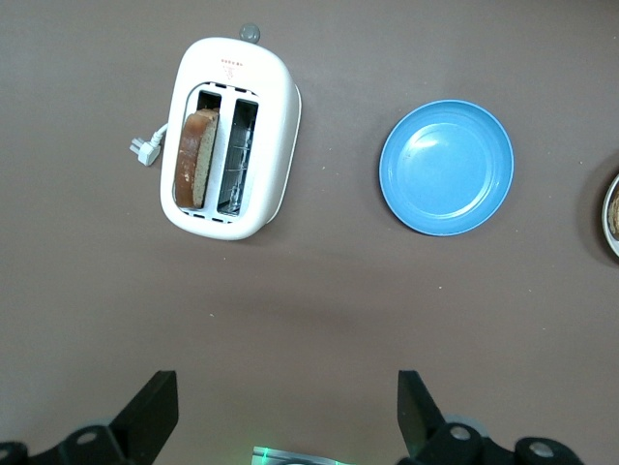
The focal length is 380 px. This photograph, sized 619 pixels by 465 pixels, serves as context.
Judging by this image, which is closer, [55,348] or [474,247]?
[474,247]

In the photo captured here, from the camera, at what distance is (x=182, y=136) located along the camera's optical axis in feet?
1.247

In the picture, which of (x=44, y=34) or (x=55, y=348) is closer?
(x=44, y=34)

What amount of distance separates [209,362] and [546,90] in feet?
2.247

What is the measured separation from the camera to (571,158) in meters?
0.566

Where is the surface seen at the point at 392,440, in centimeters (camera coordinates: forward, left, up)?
(66.2, -14.1, -36.2)

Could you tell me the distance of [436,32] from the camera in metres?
0.537

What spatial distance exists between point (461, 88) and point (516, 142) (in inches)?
4.66

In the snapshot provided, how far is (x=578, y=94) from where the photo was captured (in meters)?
0.549

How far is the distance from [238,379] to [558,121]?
0.656m

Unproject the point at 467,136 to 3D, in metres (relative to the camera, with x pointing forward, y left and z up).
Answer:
(0.553, -0.230, 0.149)

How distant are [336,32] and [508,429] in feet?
2.349

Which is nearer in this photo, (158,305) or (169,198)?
(169,198)

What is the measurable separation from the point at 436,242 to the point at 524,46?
0.311 meters

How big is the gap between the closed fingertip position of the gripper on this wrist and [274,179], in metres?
0.300

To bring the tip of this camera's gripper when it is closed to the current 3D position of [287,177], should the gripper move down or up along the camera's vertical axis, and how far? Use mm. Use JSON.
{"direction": "up", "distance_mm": 151}

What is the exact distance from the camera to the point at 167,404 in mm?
142

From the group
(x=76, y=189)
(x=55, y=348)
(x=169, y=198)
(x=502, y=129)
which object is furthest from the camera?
(x=55, y=348)

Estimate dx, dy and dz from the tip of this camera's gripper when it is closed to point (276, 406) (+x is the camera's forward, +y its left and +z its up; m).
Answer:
(0.490, 0.054, -0.235)

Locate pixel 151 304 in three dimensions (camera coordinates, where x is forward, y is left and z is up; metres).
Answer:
(0.623, 0.269, -0.113)

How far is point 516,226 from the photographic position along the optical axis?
0.587 m

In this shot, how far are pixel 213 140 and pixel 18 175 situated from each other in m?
0.397

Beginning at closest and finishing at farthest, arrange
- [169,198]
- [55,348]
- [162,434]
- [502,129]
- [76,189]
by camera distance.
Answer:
[162,434]
[169,198]
[502,129]
[76,189]
[55,348]

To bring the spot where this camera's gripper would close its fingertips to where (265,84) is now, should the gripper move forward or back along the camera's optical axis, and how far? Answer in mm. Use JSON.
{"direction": "forward", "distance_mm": 238}

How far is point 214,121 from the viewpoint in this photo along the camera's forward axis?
401 millimetres

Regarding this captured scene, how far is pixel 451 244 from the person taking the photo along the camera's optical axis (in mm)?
595

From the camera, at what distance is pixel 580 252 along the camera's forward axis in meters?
0.593
